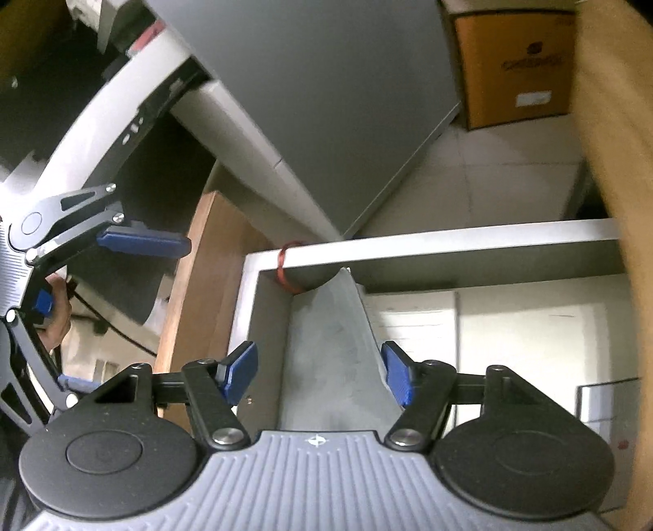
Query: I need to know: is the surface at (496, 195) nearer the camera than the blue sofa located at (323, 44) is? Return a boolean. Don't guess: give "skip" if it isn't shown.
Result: skip
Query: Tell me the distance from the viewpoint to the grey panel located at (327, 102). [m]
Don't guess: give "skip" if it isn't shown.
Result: That's 0.352 m.
